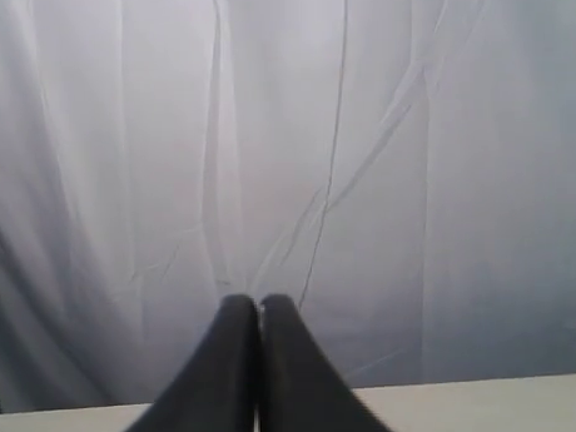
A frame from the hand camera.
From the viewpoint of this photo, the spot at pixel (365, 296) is 34.9 in away.
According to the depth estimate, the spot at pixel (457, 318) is 35.9 in from the camera.
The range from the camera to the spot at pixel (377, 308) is 35.2 in.
